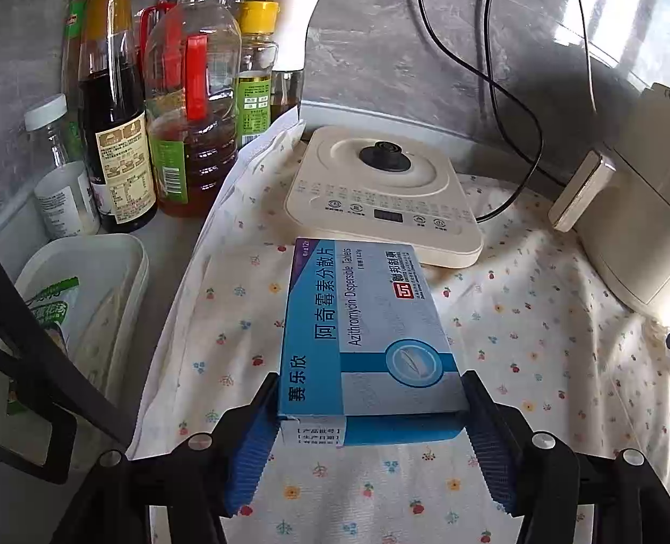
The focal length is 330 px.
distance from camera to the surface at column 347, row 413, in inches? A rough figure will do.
Estimated at 4 inches.
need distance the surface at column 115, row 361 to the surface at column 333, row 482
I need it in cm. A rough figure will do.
Around 14 centimeters, point to point.
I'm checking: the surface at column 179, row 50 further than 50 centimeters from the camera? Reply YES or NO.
NO
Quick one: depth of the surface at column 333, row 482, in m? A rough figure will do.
It's roughly 0.14 meters from the lens.
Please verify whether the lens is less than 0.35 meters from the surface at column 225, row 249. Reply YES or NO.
YES
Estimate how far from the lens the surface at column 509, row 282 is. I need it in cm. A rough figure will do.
Estimated at 27 centimeters.
